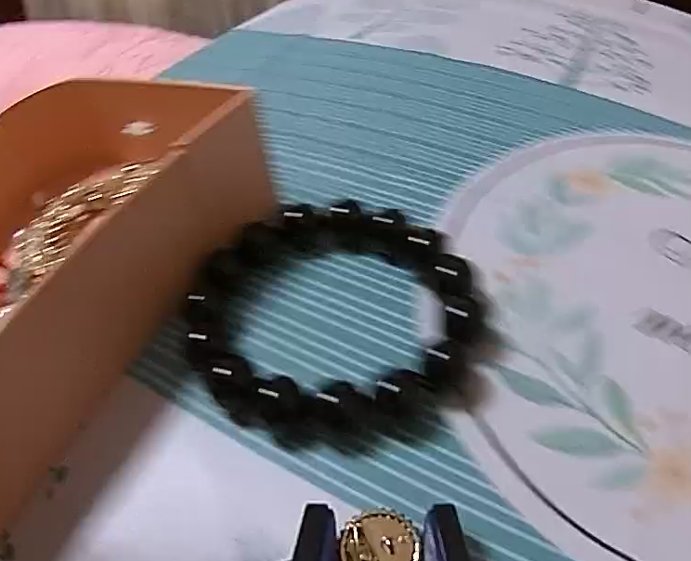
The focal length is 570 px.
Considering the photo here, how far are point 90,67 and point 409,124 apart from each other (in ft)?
2.086

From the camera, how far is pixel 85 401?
0.505ft

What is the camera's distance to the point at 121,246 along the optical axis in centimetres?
15.2

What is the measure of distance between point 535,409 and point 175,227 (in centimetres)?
11.7

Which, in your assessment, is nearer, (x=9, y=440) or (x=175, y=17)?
(x=9, y=440)

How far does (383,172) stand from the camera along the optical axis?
8.63 inches

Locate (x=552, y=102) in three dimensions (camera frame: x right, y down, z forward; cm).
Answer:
(9.6, -8.8, 25.1)

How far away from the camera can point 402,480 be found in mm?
132

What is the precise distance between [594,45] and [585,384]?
0.799 ft

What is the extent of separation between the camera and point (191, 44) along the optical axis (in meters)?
0.695

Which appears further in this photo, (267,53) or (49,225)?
(267,53)

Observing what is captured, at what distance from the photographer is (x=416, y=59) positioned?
29.1 centimetres

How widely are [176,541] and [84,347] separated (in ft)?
0.197

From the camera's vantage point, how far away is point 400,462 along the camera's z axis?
0.446 feet

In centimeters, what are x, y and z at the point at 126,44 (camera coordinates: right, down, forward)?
(-31.2, -34.8, 72.6)

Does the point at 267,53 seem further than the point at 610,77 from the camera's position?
Yes

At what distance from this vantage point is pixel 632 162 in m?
0.214
